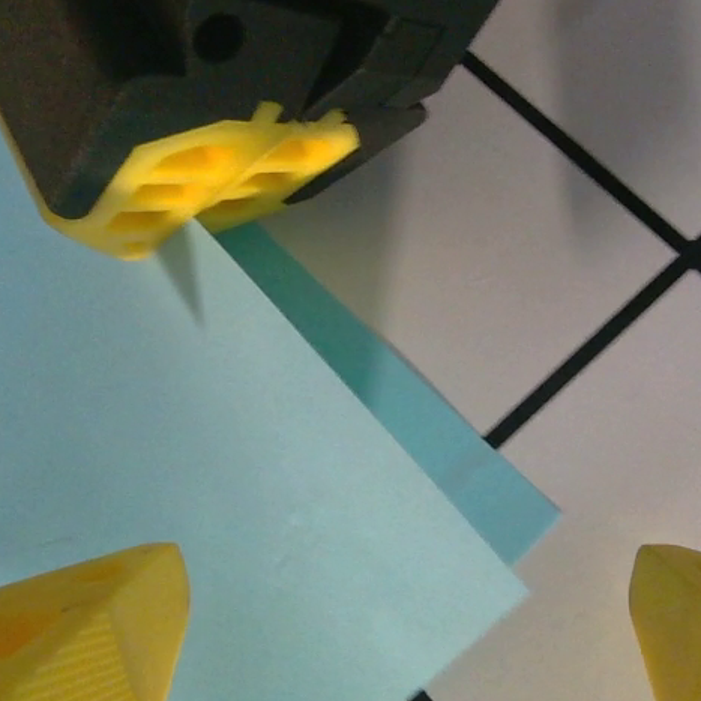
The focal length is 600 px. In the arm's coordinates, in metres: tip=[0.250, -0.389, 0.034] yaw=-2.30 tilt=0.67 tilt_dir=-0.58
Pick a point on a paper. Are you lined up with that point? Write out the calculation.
Paper: pixel (108, 410)
Going straight down, the gripper lands at: (420, 554)
Gap right in the picture: about -0.071 m
Gap up in the picture: about 0.029 m
Picture right, in the arm's axes = (cos(yaw), sin(yaw)) = (cos(-2.30), sin(-2.30)) = (-0.666, -0.746)
Picture up, in the arm's axes = (-sin(yaw), cos(yaw)) = (0.746, -0.666)
Move = gap right * picture right + gap up * picture up = -0.071 * (-0.666, -0.746) + 0.029 * (0.746, -0.666) = (0.069, 0.034) m
New position = tip + move = (0.250, -0.389) + (0.069, 0.034) = (0.319, -0.355) m
Distance to move = sqrt(0.069^2 + 0.034^2) = 0.077 m
Lined up (within 0.02 m)? 0.077 >= 0.02, so no
